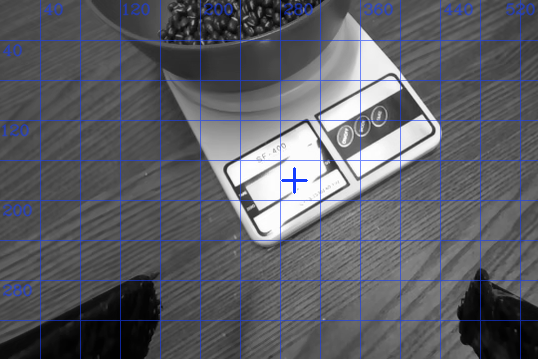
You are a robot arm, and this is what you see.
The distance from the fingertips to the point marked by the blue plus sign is 128 mm.
